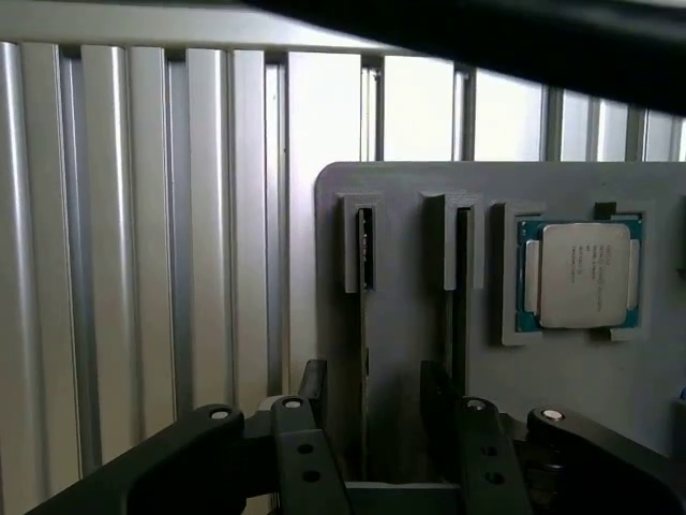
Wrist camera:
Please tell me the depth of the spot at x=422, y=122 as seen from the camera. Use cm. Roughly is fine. 18cm
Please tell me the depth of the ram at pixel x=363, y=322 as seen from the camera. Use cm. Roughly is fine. 16cm
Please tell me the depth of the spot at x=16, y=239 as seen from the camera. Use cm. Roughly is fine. 17cm
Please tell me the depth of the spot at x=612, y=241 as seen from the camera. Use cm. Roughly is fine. 17cm
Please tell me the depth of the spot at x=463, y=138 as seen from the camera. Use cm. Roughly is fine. 18cm
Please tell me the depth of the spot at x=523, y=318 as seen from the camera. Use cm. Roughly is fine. 17cm
